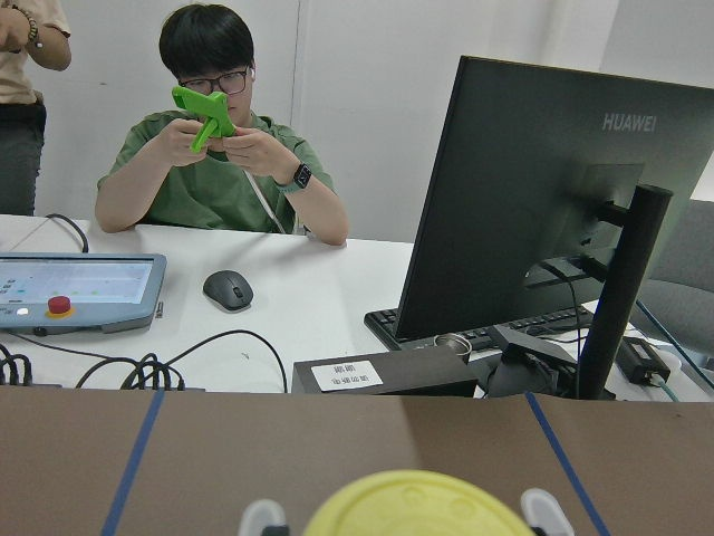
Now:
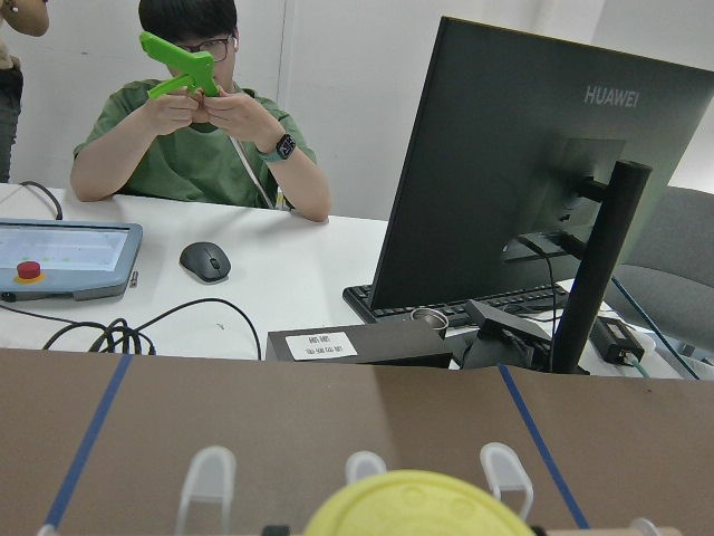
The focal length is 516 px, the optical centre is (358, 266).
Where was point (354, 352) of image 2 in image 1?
[379, 381]
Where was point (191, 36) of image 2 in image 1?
[210, 69]
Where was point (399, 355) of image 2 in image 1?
[425, 383]
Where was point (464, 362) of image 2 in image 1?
[489, 387]
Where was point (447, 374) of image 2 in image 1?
[474, 403]
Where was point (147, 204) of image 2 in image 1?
[169, 233]
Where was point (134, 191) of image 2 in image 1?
[155, 220]
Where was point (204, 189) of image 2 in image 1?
[224, 216]
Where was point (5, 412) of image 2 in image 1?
[45, 453]
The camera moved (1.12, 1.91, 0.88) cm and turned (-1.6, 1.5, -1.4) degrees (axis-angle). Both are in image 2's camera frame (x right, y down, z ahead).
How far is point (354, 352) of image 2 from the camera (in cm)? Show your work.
Same point in image 1: (379, 381)
Lens distortion: small
Without the rotation = (379, 381) rotated by (1.6, -1.5, 1.4) degrees = (363, 366)
Disparity in y = 366 − 352 = 14 px
Pixels from centre = 366 − 266 = 100 px
Depth = (focal length × move down − pixels from centre × move ahead) ÷ disparity = (516 × 1.91 − 100 × 0.88) ÷ 14 = (985.56 − 88) ÷ 14 = 897.56 ÷ 14 = 64.1 cm
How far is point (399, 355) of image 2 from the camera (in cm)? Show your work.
Same point in image 1: (425, 383)
Lens distortion: small
Without the rotation = (425, 383) rotated by (1.6, -1.5, 1.4) degrees = (408, 369)
Disparity in y = 369 − 355 = 14 px
Pixels from centre = 369 − 266 = 103 px
Depth = (focal length × move down − pixels from centre × move ahead) ÷ disparity = (516 × 1.91 − 103 × 0.88) ÷ 14 = (985.56 − 90.64) ÷ 14 = 894.92 ÷ 14 = 63.9 cm
